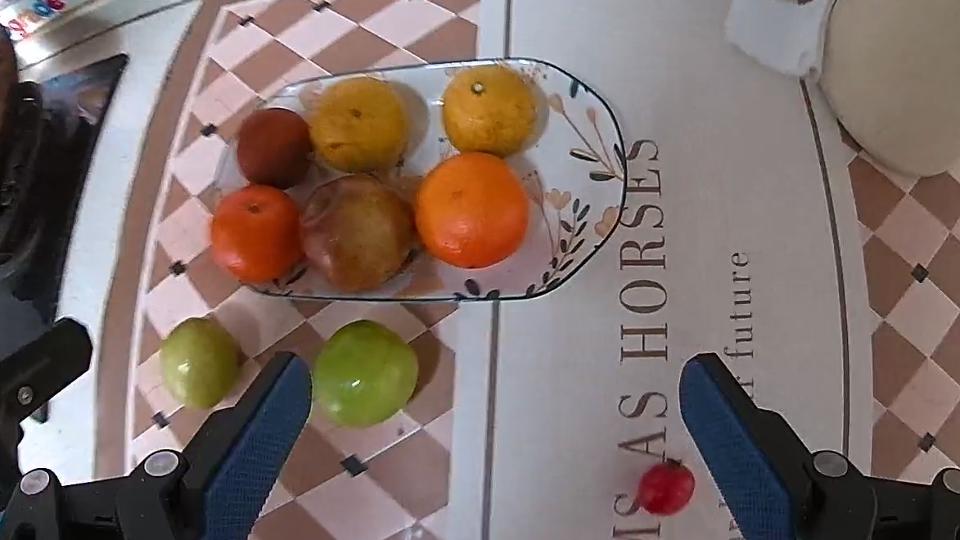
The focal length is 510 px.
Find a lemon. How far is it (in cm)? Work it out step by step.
Pixel: (489, 112)
Edges: (442, 110), (535, 110)
Size in pixels = 535 - 442 = 93 px
Actual size: about 5.3 cm
Distance from the camera = focal length * actual size / size in pixels = 510 * 5.3 / 93 = 29.1 cm
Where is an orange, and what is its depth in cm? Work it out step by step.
Pixel: (471, 204)
Edges: (471, 152), (471, 267)
Size in pixels = 267 - 152 = 115 px
Actual size: about 6.1 cm
Distance from the camera = focal length * actual size / size in pixels = 510 * 6.1 / 115 = 27.1 cm
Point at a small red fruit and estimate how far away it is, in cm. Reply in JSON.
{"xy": [667, 485], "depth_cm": 23.0}
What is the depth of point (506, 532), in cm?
25.2
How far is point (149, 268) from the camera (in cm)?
34.0
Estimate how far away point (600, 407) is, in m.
0.27
